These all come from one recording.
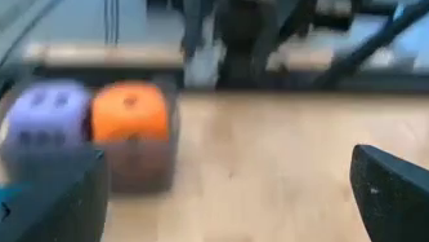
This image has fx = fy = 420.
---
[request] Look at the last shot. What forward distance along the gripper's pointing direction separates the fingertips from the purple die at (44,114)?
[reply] 12.3 inches
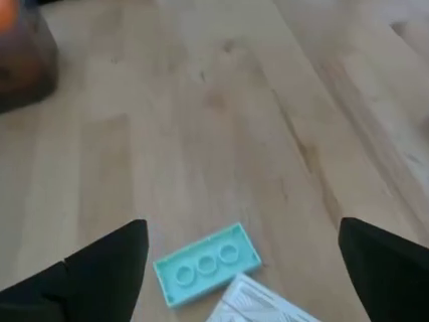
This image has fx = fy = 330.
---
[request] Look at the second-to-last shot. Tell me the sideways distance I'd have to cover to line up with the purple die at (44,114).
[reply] 6.6 inches to the left
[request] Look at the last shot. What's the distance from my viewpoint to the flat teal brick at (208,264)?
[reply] 8.2 inches
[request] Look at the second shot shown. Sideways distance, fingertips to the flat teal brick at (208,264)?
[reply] 0.5 inches to the left
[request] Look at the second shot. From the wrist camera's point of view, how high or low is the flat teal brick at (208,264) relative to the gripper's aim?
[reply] 2.8 inches down
